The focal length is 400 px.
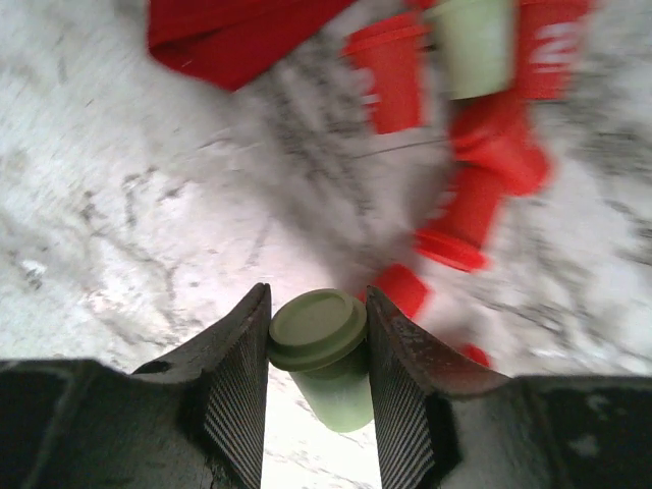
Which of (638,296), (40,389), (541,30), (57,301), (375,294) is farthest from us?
(638,296)

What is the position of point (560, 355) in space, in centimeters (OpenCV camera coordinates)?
(13.0, 6.0, 21.8)

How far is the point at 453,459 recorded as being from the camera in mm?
56

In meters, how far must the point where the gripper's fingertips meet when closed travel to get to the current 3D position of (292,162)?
0.07

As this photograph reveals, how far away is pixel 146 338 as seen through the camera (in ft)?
0.66

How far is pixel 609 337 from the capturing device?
21.8 centimetres

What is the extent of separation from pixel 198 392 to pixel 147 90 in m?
0.17

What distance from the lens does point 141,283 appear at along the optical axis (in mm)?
196

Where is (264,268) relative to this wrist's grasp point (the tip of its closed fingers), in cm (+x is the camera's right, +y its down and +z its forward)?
(-2.4, -0.7, 4.9)

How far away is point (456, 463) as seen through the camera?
55mm

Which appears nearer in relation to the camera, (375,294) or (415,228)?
(375,294)

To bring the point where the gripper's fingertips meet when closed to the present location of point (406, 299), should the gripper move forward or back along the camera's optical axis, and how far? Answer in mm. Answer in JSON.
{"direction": "forward", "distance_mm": 31}

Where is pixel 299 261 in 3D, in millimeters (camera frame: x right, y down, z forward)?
(-13, 8, 199)

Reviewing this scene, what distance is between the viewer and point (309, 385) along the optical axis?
0.436 ft

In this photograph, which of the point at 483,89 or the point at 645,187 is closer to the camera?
the point at 483,89

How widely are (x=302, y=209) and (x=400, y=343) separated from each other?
116 millimetres

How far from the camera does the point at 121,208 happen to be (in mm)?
189

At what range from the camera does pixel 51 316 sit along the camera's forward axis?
0.640ft

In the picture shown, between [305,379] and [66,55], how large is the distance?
0.574 ft

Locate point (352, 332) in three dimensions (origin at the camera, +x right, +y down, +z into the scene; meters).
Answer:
(0.009, 0.027, 0.127)

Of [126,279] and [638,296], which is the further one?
[638,296]

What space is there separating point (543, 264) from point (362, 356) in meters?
0.13

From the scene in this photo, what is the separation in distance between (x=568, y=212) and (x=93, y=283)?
0.24m

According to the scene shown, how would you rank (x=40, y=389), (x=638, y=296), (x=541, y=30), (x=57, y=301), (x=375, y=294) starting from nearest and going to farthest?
1. (x=40, y=389)
2. (x=375, y=294)
3. (x=541, y=30)
4. (x=57, y=301)
5. (x=638, y=296)

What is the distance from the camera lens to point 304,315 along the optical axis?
0.443 ft

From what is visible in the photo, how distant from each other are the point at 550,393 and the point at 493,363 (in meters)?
0.20

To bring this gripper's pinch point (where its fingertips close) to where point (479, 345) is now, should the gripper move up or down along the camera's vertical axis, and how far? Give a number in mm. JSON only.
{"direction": "down", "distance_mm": 36}
